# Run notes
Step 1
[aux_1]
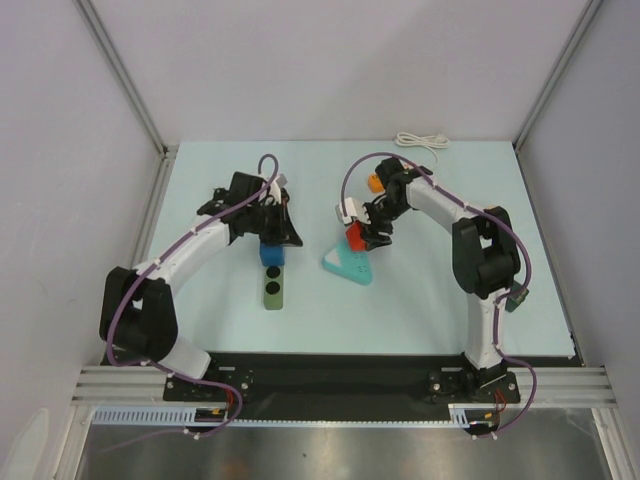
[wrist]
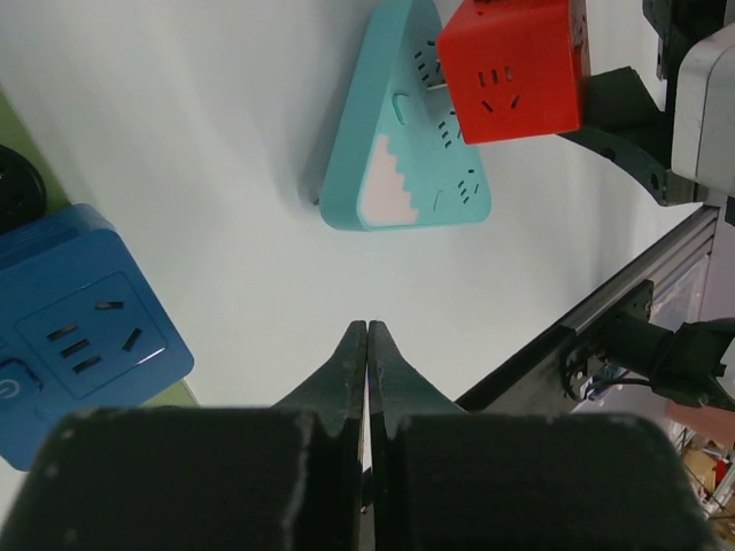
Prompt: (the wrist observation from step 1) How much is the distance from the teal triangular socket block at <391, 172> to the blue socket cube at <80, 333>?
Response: Around 16.5 centimetres.

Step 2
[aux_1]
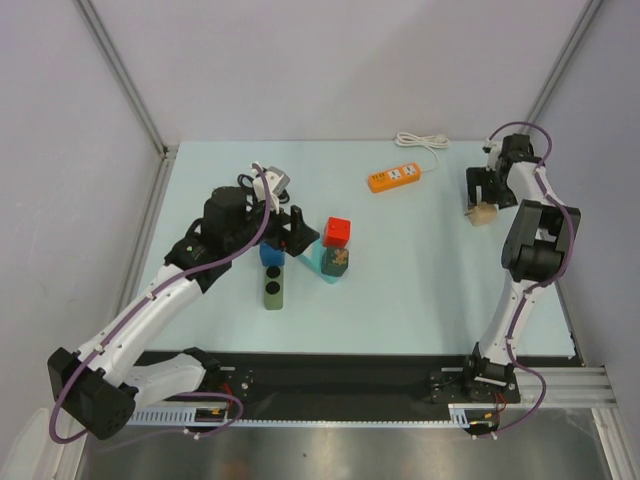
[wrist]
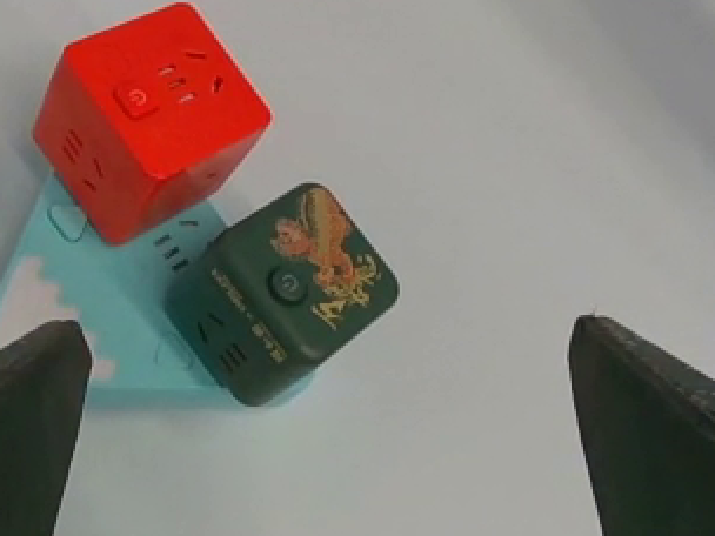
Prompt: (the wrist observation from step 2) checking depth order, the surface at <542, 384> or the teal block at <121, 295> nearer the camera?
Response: The teal block at <121, 295>.

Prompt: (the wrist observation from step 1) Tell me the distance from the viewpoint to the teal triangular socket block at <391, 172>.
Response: Around 24.4 centimetres.

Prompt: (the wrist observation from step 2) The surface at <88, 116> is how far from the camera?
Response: Around 32.1 centimetres.

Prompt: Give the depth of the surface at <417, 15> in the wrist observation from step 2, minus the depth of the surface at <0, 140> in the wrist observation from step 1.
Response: 32.1 centimetres.

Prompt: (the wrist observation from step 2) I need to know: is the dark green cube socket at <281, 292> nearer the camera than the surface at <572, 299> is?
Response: Yep.

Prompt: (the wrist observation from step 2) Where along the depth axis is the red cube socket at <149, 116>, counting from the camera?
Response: Around 32.1 centimetres.

